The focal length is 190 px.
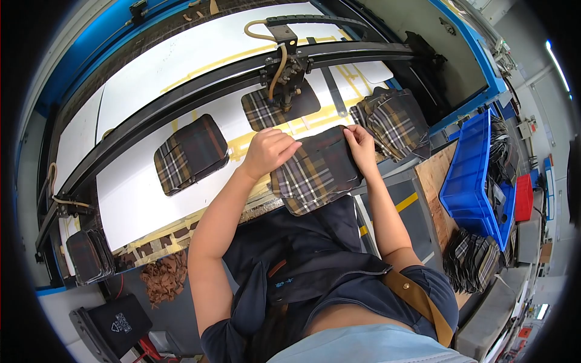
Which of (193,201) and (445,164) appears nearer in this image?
(193,201)

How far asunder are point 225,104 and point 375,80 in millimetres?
480

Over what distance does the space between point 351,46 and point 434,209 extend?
56.4cm

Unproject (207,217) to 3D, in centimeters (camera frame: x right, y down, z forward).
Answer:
(-18.6, 7.4, 33.9)

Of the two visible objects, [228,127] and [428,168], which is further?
[428,168]

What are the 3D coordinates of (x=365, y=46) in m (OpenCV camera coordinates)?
(0.169, -0.344, 0.365)

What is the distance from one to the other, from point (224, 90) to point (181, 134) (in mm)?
179

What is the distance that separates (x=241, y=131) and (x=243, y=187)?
0.515 feet

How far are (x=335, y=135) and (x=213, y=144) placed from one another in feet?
1.00

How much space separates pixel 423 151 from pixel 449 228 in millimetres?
317

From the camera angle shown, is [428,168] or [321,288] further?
[428,168]

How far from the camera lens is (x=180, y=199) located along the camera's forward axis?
383 mm

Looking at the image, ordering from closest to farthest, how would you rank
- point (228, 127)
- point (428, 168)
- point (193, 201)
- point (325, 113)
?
point (193, 201) → point (228, 127) → point (325, 113) → point (428, 168)

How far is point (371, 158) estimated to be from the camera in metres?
0.41

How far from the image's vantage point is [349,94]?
1.656 ft

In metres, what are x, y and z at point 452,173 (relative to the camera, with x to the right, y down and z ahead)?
(0.573, -0.025, 0.522)

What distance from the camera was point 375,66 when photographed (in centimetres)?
52.8

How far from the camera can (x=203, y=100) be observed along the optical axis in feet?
1.00

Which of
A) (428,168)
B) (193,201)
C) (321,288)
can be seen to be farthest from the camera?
(428,168)

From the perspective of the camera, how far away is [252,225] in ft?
2.19

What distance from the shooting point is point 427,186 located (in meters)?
0.53

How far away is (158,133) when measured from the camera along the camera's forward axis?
0.39 meters

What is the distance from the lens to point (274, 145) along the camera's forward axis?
340 millimetres
